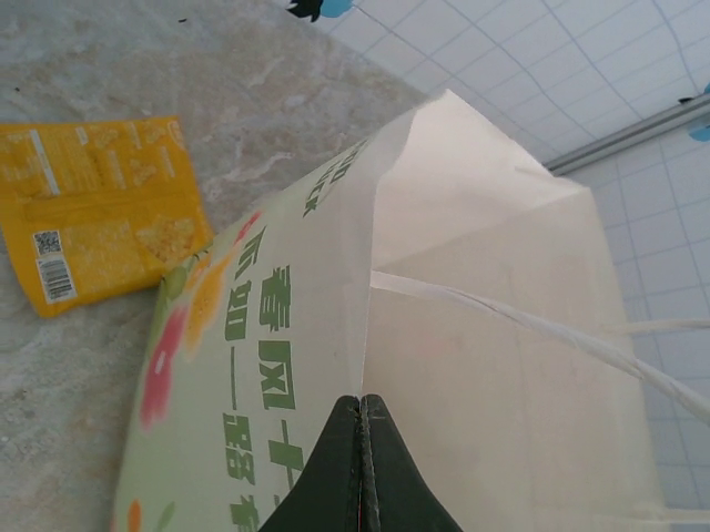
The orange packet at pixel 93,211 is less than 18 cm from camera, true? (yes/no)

no

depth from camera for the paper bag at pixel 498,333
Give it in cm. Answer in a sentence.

The depth is 26.8 cm.

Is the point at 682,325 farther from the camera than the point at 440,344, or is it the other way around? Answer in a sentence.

That's the point at 682,325.

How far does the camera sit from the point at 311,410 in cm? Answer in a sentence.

Its depth is about 11.4 cm.

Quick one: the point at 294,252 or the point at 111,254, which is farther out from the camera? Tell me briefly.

Looks like the point at 111,254.

